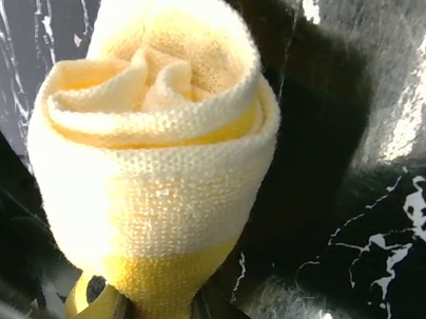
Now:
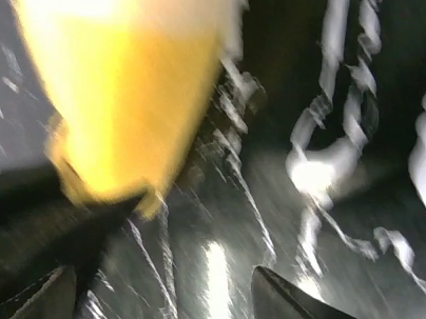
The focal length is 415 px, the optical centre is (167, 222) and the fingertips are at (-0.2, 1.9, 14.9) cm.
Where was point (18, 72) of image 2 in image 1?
[86, 24]
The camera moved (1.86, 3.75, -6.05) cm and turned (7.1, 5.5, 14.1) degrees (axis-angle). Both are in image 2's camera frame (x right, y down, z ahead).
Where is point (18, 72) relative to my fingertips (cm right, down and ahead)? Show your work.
Match in image 1: (86, 24)
Lens distortion: small
Without the rotation = (86, 24) rotated by (-7.1, -5.5, -14.1) degrees = (10, 108)
Shift in y = 108 - 72 = 36 px
Pixels from centre = 108 - 222 = -114 px
Depth = (focal length · move down - pixels from centre · move ahead) / shift = (415 · 3.75 - (-114) · (-6.05)) / 36 = (1556.25 - 689.7) / 36 = 866.55 / 36 = 24.1 cm
Right of the camera ≈ -8.8 cm
Down from the camera ≈ -8.9 cm
Offset = (right, down, depth) - fingertips = (-8.8, -8.9, 24.1) - (-0.2, 1.9, 14.9) = (-8.6, -10.8, 9.2) cm
Between the fingers? no
